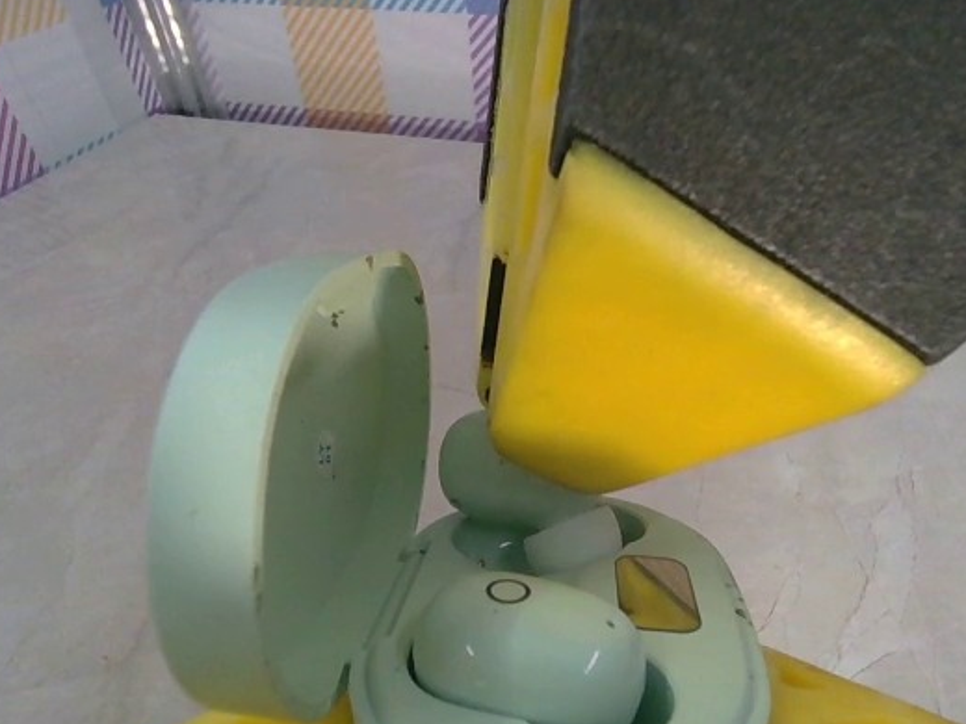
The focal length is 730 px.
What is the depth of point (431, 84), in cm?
64.8
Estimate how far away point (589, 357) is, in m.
0.064
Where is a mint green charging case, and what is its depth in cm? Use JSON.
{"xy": [294, 568], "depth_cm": 6.3}
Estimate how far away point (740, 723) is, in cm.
6.0
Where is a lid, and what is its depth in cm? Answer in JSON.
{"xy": [261, 633], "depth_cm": 5.0}
